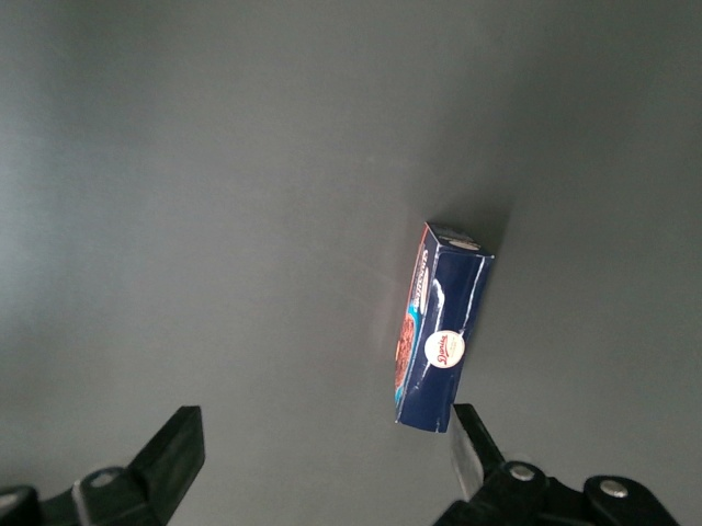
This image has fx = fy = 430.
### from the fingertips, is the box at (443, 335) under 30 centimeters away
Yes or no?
yes

